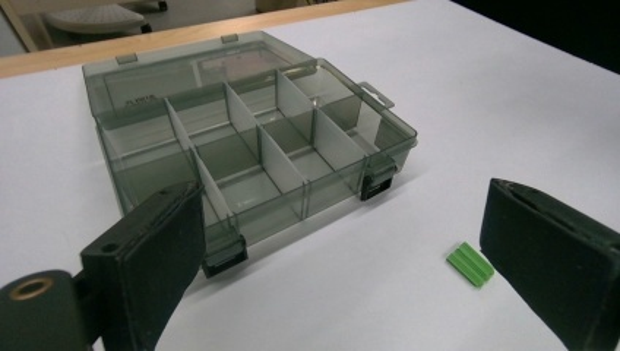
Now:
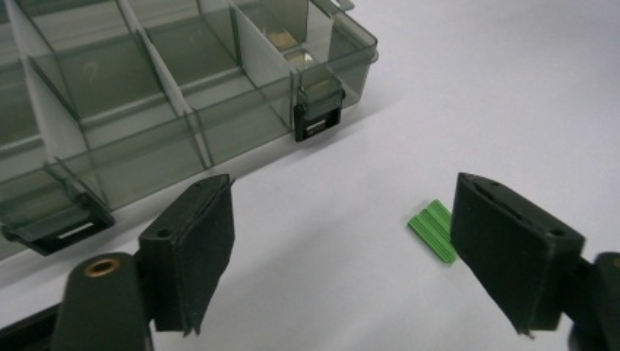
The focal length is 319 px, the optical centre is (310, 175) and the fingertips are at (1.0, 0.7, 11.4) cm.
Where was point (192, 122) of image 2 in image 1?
[306, 189]
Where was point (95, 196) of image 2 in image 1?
[243, 238]
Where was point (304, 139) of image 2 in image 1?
[367, 199]
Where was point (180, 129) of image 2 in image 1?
[299, 194]
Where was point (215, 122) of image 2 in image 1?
[318, 189]
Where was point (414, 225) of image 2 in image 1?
[451, 260]
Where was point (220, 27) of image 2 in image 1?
[302, 121]
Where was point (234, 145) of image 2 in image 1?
[322, 204]
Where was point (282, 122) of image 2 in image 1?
[349, 187]
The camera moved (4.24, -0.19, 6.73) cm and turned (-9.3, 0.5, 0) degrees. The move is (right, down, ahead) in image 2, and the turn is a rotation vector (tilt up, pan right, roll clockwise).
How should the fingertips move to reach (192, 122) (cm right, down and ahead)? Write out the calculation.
Match in image 1: (306, 189)
Lens distortion: small
With the camera's turn undone = (306, 189) rotated by (9.3, -0.5, 0) degrees = (303, 137)
Shift in x = 303 - 192 = 111 px
Pixels from centre = 303 - 310 = -7 px
Depth = (focal length * move right - pixels from centre * move ahead) / shift = (319 * 4.24 - (-7) * 6.73) / 111 = (1352.56 - (-47.11)) / 111 = 1399.67 / 111 = 12.6 cm
Right of the camera = (x - centre x) * depth / focal length = (192 - 310) * 12.6 / 319 = -4.7 cm
Down from the camera = (y - centre y) * depth / focal length = (122 - 175) * 12.6 / 319 = -2.1 cm
From the fingertips = (right, down, depth) - fingertips = (-4.7, -2.1, 12.6) - (1.0, 0.7, 11.4) = (-5.7, -2.8, 1.2) cm
If I closed now, would that point be between the fingertips? no
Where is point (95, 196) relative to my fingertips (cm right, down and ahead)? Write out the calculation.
Match in image 1: (243, 238)
Lens distortion: small
With the camera's turn undone = (243, 238) rotated by (9.3, -0.5, 0) degrees = (241, 185)
Shift in x = 241 - 95 = 146 px
Pixels from centre = 241 - 310 = -69 px
Depth = (focal length * move right - pixels from centre * move ahead) / shift = (319 * 4.24 - (-69) * 6.73) / 146 = (1352.56 - (-464.37)) / 146 = 1816.93 / 146 = 12.4 cm
Right of the camera = (x - centre x) * depth / focal length = (95 - 310) * 12.4 / 319 = -8.4 cm
Down from the camera = (y - centre y) * depth / focal length = (196 - 175) * 12.4 / 319 = 0.8 cm
From the fingertips = (right, down, depth) - fingertips = (-8.4, 0.8, 12.4) - (1.0, 0.7, 11.4) = (-9.4, 0.1, 1.0) cm
If I closed now, would that point be between the fingertips? no
